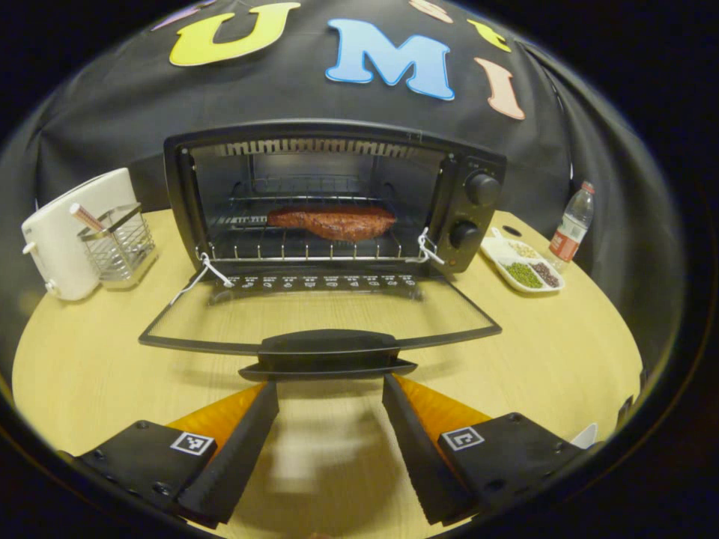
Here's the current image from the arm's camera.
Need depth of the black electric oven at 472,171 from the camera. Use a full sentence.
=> From the lens, the black electric oven at 472,171 is about 8.5 inches away.
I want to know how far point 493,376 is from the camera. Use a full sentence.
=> In this image, the depth of point 493,376 is roughly 7.5 inches.
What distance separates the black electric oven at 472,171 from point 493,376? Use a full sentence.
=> Going straight from the black electric oven at 472,171 to point 493,376 covers 9.2 inches.
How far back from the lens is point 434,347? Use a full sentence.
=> In camera coordinates, point 434,347 has a depth of 8.7 inches.
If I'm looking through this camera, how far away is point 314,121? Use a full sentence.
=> Point 314,121 sits 6.4 inches from the camera.
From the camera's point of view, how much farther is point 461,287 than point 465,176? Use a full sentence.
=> The depth offset of point 461,287 relative to point 465,176 is 3.6 inches.
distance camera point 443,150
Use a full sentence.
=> From the lens, point 443,150 is about 7.8 inches away.
